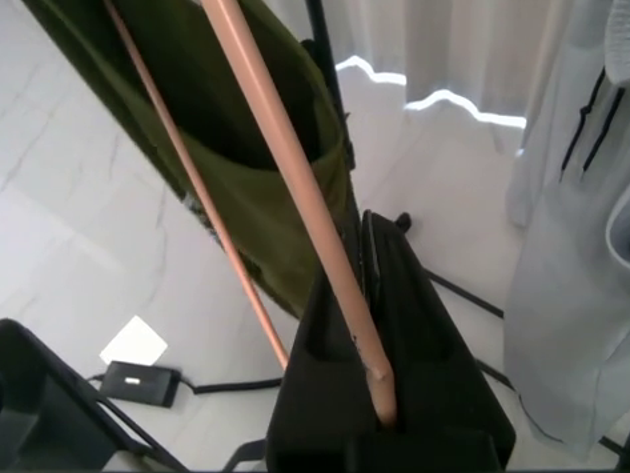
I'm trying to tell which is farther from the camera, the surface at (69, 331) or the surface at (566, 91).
The surface at (69, 331)

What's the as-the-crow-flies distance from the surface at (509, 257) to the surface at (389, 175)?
0.45 m

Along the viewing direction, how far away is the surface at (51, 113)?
1.80 m

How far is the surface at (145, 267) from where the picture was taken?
1.37 m

